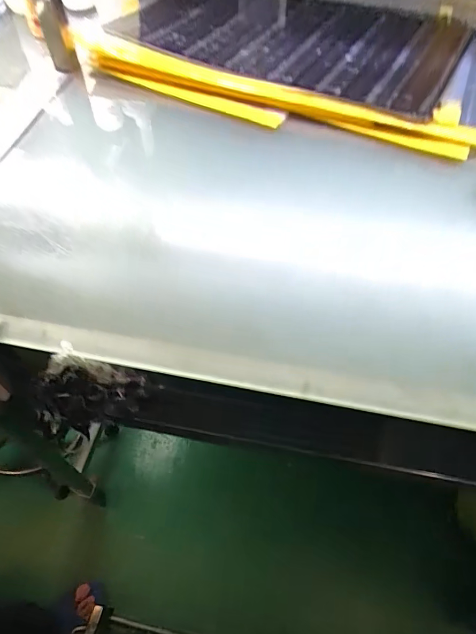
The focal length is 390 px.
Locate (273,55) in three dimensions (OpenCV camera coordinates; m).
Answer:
(0.061, -0.426, 0.802)

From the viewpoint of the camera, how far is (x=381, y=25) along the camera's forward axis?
76.0 cm

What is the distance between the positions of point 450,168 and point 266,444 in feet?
1.524

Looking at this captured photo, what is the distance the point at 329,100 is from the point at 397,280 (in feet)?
1.374

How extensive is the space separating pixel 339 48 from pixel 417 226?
1.004ft

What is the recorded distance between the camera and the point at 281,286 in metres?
1.086

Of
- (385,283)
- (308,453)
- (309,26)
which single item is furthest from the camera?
(385,283)

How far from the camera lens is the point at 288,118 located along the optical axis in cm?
66.3

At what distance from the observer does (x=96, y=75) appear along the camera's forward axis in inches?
30.56

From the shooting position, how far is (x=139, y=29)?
88.0 centimetres

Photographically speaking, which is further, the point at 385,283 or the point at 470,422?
the point at 385,283

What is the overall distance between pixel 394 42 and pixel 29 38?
0.706 m

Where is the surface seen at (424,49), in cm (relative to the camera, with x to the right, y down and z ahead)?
(30.7, -41.5, 76.6)

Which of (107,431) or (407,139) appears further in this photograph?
(107,431)

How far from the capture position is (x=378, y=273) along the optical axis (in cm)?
92.4

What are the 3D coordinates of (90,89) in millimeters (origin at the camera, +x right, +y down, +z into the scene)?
(-265, -384, 821)

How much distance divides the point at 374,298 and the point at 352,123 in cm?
46.3

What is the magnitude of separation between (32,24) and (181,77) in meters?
0.342

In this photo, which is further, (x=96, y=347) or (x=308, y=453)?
(x=308, y=453)

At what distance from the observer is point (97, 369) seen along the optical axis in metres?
0.359

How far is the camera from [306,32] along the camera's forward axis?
0.757 meters

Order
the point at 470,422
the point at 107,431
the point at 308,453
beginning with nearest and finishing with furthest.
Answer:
the point at 470,422 < the point at 308,453 < the point at 107,431

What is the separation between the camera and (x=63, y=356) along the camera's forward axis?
0.358 metres
